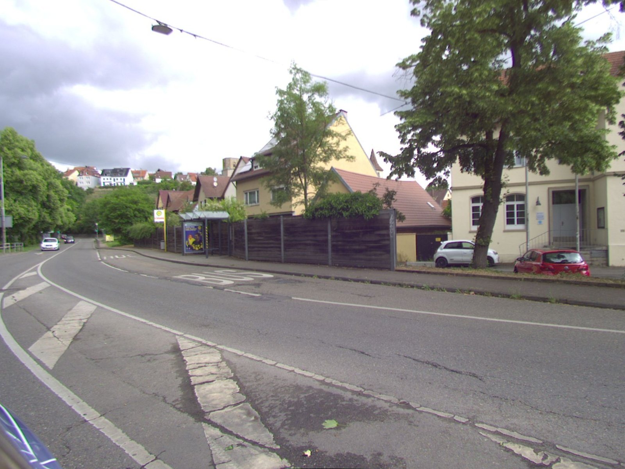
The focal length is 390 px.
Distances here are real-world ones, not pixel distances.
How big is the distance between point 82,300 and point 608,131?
1588 centimetres

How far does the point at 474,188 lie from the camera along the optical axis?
24.0 m

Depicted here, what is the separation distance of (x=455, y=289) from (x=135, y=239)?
140 ft

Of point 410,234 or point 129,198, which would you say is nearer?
point 410,234

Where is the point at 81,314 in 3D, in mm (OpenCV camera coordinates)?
(-4624, 1564, 7996)

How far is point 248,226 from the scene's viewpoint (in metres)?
19.7

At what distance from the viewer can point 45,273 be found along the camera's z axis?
1825 cm

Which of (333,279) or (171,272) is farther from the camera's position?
(171,272)

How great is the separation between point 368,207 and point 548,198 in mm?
14724

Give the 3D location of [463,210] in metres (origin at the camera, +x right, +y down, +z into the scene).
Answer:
(9.56, -1.45, 24.31)

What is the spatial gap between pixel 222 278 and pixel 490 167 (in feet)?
34.0

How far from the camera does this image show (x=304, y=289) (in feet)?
35.3

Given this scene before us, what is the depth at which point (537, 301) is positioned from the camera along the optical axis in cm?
783

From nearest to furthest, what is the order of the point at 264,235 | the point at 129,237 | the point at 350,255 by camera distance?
1. the point at 350,255
2. the point at 264,235
3. the point at 129,237

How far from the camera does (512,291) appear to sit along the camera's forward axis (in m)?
8.57

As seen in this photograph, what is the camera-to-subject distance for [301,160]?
17.0 metres

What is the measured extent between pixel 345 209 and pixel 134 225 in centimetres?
4183

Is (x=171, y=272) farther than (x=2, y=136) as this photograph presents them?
No

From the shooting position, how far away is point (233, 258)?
22429 mm

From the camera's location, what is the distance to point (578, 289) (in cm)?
846

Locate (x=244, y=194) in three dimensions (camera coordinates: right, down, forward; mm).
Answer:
(-6711, -3887, 38951)

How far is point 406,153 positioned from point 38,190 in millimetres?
53499

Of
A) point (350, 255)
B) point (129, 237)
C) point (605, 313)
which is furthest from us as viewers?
point (129, 237)
